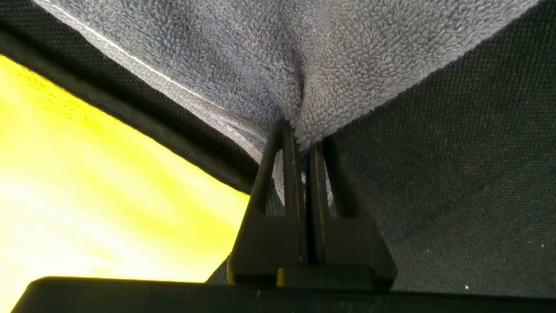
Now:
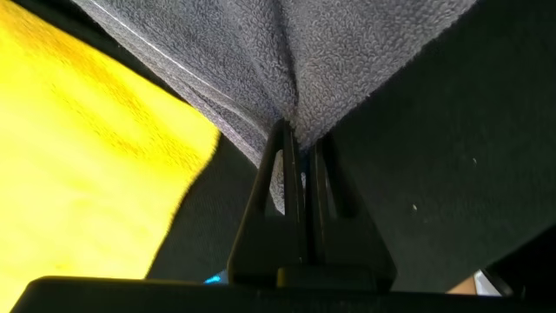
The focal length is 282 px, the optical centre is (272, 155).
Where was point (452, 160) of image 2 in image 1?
[520, 249]
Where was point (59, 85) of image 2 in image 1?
[84, 161]
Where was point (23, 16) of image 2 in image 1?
[49, 90]
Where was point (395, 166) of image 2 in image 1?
[454, 251]
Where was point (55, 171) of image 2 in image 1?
[73, 241]
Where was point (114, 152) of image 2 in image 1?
[141, 228]
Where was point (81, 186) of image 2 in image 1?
[101, 256]
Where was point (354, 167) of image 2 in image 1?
[406, 249]
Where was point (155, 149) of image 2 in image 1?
[187, 227]
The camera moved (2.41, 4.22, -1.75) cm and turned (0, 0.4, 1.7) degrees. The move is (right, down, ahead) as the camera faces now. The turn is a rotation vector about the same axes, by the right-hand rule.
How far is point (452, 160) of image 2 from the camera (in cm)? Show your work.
Match in image 1: (520, 249)
Lens distortion: small
Corrected for the turn = (520, 249) rotated by (0, -0.4, -1.7) degrees = (519, 241)
Parallax in y = 241 - 160 = 81 px
Pixels from centre = 241 - 155 = 86 px
Depth = (focal length * move down - pixels from centre * move ahead) / parallax = (282 * 4.22 - 86 * (-1.75)) / 81 = (1190.04 - (-150.5)) / 81 = 1340.54 / 81 = 16.5 cm
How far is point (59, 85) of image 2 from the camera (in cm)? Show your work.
Match in image 1: (84, 161)
Lens distortion: small
Corrected for the turn = (84, 161) rotated by (0, -0.4, -1.7) degrees = (81, 167)
Parallax in y = 167 - 85 = 82 px
Pixels from centre = 167 - 155 = 12 px
Depth = (focal length * move down - pixels from centre * move ahead) / parallax = (282 * 4.22 - 12 * (-1.75)) / 82 = (1190.04 - (-21)) / 82 = 1211.04 / 82 = 14.8 cm
